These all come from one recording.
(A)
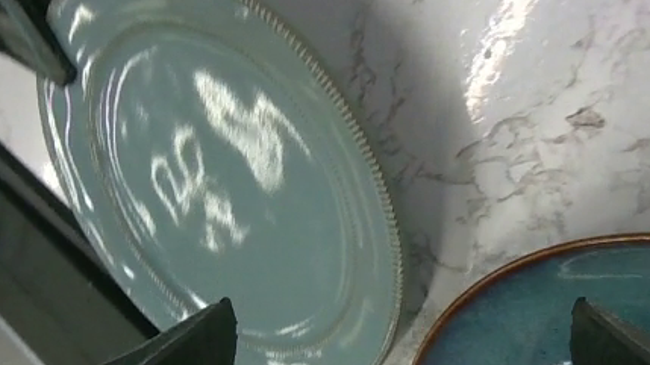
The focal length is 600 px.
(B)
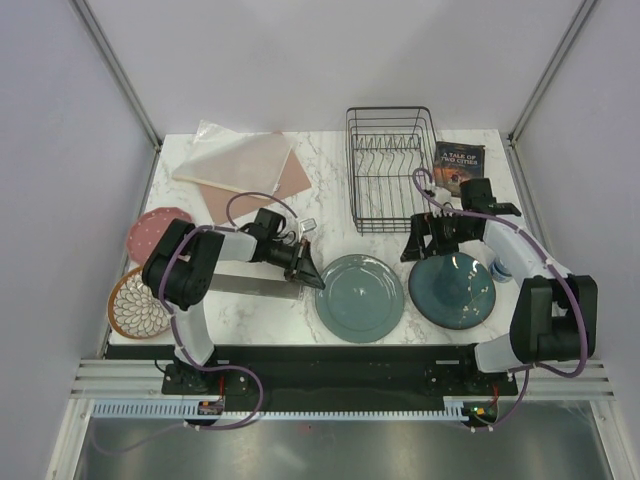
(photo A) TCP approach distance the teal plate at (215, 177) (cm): 12
